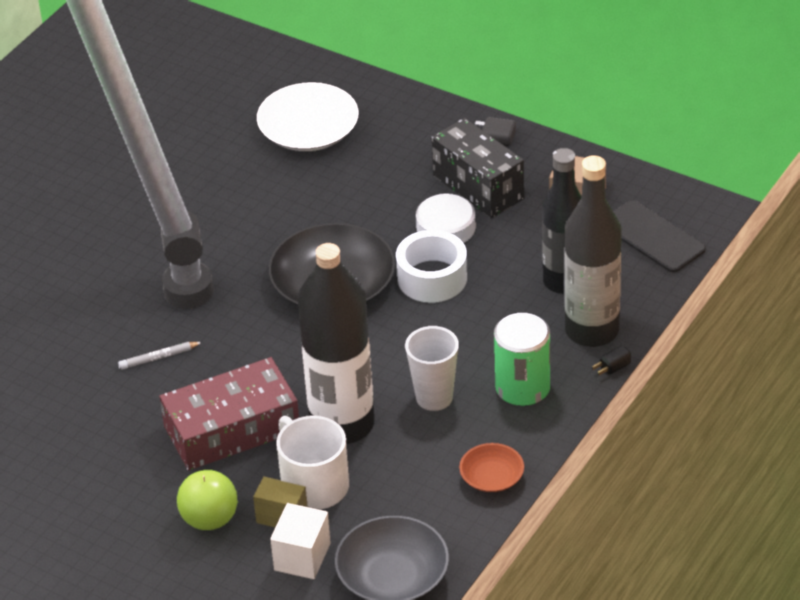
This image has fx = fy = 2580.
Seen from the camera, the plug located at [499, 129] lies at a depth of 388 centimeters.
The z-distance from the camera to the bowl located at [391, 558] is 330 centimeters.
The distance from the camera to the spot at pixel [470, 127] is 380 centimeters.
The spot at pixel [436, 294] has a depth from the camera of 364 centimeters.
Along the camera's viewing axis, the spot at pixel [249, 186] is 384 centimeters out.
